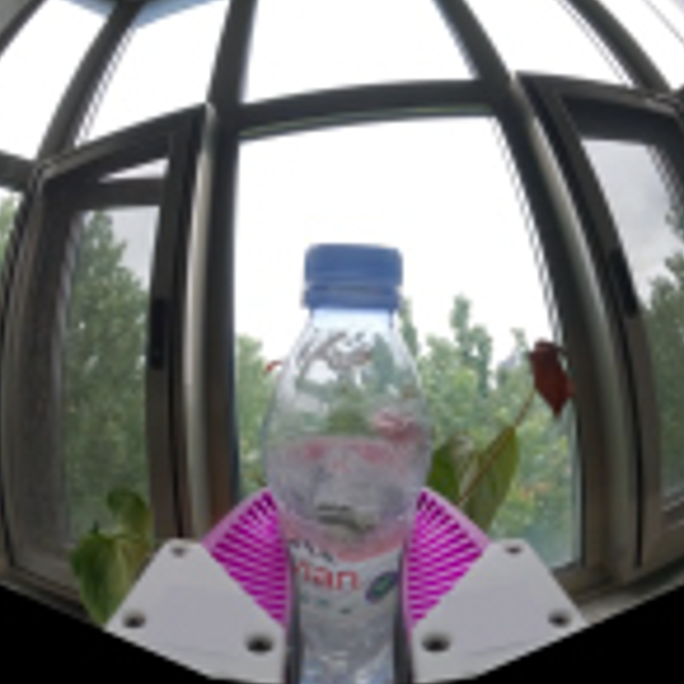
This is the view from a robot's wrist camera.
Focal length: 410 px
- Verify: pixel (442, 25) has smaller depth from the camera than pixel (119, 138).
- no
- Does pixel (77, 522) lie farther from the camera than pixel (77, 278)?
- no
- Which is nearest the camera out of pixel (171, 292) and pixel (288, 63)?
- Pixel (171, 292) is closest.
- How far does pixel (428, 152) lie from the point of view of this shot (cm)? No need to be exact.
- It's about 84 centimetres away.
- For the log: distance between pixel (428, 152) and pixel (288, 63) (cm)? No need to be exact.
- roughly 51 centimetres
